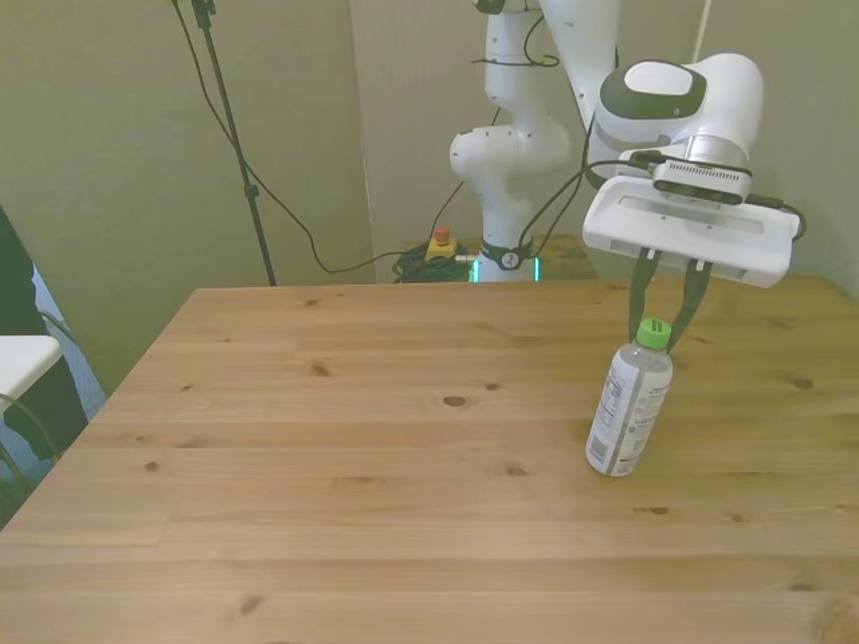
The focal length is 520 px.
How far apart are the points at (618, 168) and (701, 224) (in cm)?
10.6
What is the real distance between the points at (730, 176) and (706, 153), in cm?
3.3
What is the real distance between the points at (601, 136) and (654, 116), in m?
0.07
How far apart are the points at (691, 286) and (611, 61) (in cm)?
38.1
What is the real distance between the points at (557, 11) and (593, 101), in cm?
12.3
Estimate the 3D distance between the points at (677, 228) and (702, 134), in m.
0.10
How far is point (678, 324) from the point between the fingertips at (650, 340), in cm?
3.0
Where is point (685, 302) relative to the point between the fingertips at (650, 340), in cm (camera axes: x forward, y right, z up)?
-0.5, 3.2, 3.7
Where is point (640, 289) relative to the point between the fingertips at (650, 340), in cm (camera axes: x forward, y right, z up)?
1.1, -0.5, 5.1
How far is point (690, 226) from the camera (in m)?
0.54
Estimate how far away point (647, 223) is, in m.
0.55
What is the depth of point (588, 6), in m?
0.67
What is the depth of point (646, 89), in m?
0.56
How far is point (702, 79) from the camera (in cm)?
55.7
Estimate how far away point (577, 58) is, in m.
0.72
